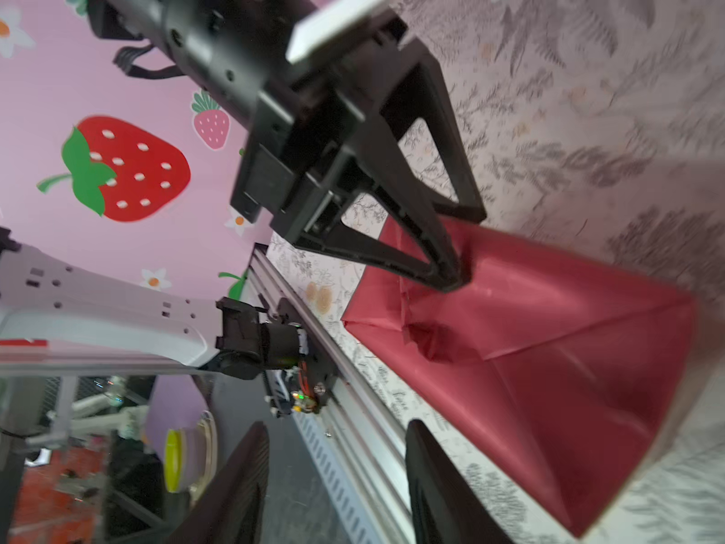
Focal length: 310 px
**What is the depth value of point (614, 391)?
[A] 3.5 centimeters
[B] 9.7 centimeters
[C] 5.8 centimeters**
B

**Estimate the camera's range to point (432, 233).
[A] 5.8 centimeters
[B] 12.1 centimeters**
B

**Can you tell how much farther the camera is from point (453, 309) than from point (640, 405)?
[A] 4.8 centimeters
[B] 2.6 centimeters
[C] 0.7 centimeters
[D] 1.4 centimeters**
A

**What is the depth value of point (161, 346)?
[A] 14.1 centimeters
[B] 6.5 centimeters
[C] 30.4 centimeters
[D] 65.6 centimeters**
C

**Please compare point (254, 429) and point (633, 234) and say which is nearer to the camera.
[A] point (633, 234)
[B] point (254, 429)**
B

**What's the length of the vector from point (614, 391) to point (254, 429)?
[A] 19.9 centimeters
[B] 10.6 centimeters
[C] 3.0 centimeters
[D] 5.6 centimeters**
B

